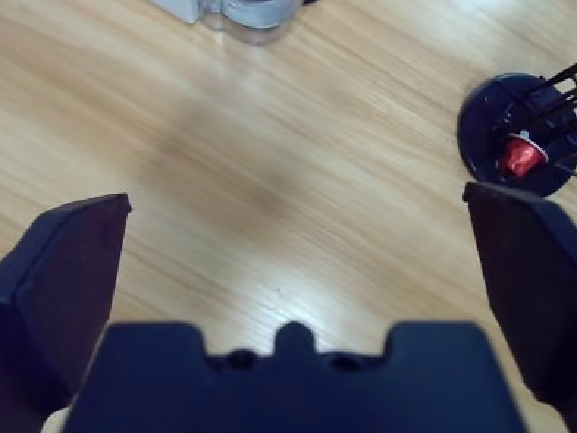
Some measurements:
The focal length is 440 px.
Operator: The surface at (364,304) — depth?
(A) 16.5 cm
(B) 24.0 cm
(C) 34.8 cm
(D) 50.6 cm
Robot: (C)
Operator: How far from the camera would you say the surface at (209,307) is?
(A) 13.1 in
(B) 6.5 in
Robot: (A)
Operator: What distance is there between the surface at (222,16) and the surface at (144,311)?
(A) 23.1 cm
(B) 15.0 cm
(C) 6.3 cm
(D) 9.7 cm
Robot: (A)
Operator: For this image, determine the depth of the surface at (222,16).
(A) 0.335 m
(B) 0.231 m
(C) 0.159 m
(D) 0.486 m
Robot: (A)
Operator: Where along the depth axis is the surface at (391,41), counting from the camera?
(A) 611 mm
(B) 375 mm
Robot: (B)
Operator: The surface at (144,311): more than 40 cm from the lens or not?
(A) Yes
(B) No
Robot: (B)
